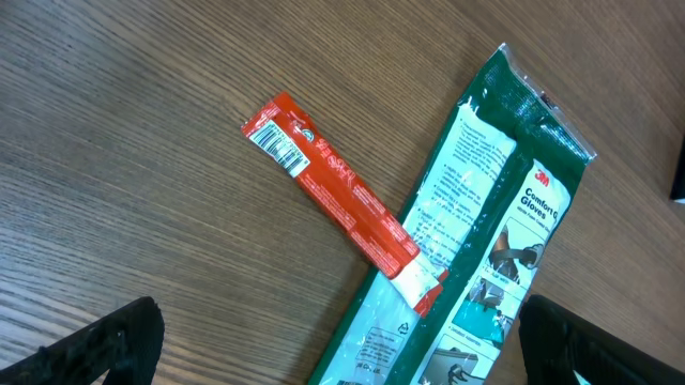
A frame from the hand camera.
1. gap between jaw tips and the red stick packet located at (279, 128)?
Approximately 12.5 cm.
